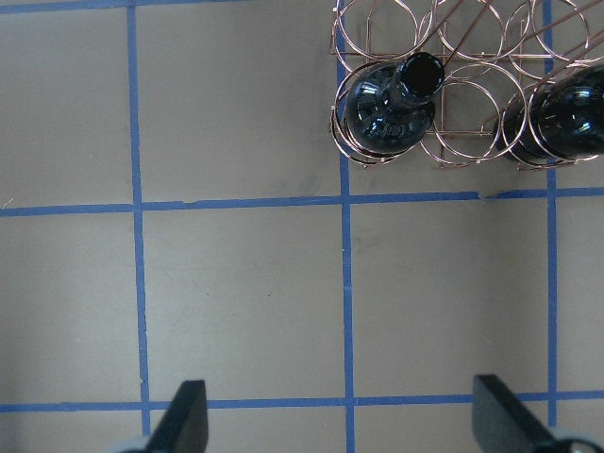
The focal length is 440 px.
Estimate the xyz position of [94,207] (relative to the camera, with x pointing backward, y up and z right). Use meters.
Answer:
(-0.514, 0.020, -0.251)

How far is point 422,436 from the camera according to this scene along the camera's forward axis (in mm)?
515

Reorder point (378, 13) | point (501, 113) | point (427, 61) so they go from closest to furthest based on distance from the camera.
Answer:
point (427, 61), point (501, 113), point (378, 13)

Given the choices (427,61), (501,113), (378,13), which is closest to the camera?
(427,61)

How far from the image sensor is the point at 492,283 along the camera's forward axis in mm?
507

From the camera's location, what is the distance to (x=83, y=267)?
517mm

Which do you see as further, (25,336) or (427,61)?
(25,336)

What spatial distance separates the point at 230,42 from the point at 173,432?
1.553ft

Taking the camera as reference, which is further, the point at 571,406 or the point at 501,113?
the point at 571,406

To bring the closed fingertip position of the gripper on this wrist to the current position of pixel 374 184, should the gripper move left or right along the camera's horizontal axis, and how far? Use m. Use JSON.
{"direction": "right", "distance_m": 0.066}

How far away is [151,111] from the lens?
1.667 ft

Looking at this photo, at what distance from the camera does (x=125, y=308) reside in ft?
1.70

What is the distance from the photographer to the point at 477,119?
1.640 ft

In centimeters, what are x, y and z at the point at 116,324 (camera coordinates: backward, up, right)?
(-51.9, -12.0, -22.8)

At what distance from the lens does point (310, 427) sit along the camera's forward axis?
51.8 cm

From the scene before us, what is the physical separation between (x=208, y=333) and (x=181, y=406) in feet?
1.34

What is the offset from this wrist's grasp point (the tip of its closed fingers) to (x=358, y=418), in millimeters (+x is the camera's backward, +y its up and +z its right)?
(-357, -171, 49)

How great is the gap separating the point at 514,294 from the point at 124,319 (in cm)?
46.0

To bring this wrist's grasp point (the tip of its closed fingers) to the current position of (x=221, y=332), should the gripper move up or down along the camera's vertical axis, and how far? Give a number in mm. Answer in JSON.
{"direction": "down", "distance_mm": 69}

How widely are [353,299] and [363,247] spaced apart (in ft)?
0.20

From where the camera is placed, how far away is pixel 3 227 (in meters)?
0.52

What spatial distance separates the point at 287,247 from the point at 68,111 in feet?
0.99

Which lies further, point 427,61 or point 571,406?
point 571,406

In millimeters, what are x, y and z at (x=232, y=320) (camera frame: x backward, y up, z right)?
(-516, -114, -89)

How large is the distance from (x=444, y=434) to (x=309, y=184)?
0.34 m

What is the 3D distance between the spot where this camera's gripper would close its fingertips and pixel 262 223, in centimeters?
36.1

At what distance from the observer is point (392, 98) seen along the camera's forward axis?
0.28m
